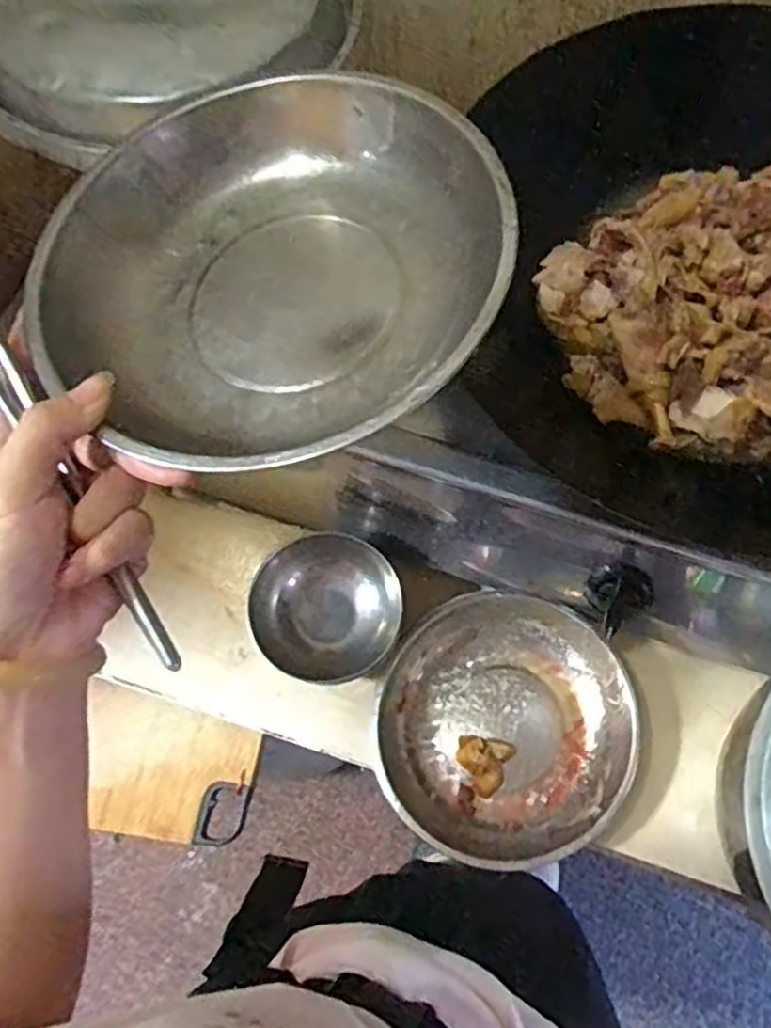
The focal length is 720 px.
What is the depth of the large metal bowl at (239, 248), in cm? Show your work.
Edge pixels: (28, 270), (515, 270)
Actual size ≈ 21.0 cm
Size in the image = 515 − 28 = 487 px
Distance = focal length × actual size / size in the image = 720 × 21.0 / 487 = 31.0 cm
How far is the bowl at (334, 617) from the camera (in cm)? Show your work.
Edge pixels: (247, 608), (403, 608)
Actual size ≈ 12.3 cm
Size in the image = 403 − 247 = 156 px
Distance = focal length × actual size / size in the image = 720 × 12.3 / 156 = 56.8 cm
